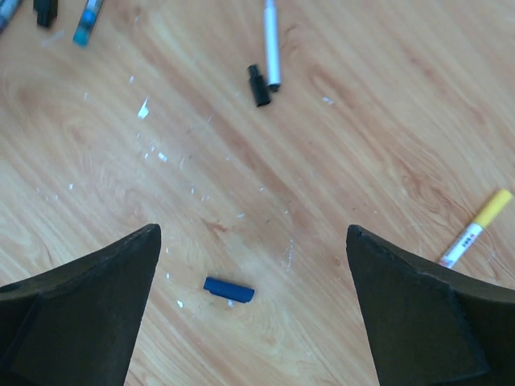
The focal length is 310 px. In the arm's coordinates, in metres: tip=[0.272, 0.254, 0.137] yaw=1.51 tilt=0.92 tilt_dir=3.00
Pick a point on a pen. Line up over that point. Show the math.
Pen: pixel (503, 196)
Where the gripper would land: (231, 220)
Offset right in the image ≈ 0.247 m
Offset up in the image ≈ 0.022 m
Image right, in the arm's axes = (cos(yaw), sin(yaw)) = (cos(1.51), sin(1.51)) = (0.061, 0.998)
Image up, in the arm's axes = (-sin(yaw), cos(yaw)) = (-0.998, 0.061)
Move = offset right × image right + offset up × image up = 0.247 × (0.061, 0.998) + 0.022 × (-0.998, 0.061) = (-0.007, 0.248) m
New position = tip + move = (0.272, 0.254) + (-0.007, 0.248) = (0.265, 0.502) m
Distance to move = √((-0.007)² + 0.248²) = 0.248 m
Lined up before moving (within 0.02 m)? 0.248 ≥ 0.02, so no
